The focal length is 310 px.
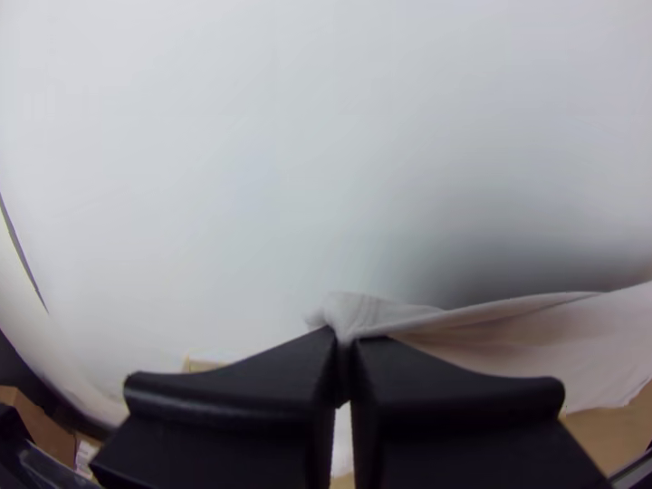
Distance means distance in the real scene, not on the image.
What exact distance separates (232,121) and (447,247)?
0.954ft

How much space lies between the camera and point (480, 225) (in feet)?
1.145

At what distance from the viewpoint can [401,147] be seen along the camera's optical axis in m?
0.307

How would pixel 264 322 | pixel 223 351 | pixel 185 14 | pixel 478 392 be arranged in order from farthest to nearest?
pixel 223 351 → pixel 264 322 → pixel 185 14 → pixel 478 392

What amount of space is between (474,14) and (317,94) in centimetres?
18.4

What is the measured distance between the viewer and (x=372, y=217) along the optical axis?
35.2cm

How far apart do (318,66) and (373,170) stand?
0.406 ft

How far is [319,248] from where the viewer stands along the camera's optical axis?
14.86 inches

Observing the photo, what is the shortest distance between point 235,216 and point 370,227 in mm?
159

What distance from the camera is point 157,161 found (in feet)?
1.073

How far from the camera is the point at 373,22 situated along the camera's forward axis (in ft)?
0.784

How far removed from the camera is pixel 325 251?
379 mm

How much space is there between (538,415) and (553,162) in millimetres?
376

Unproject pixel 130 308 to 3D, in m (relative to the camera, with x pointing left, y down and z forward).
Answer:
(0.346, 0.111, 0.466)

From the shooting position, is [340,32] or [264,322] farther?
[264,322]

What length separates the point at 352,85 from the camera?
0.276 meters

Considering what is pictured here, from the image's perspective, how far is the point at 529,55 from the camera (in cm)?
23.3

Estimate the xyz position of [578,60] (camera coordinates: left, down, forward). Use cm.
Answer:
(-28.4, -21.5, 22.0)

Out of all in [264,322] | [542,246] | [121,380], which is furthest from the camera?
[121,380]

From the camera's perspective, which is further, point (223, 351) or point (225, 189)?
point (223, 351)

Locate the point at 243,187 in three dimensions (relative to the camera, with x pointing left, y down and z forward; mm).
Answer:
(93, -64, 340)

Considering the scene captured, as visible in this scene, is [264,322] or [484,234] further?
[264,322]

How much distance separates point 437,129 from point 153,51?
0.324m
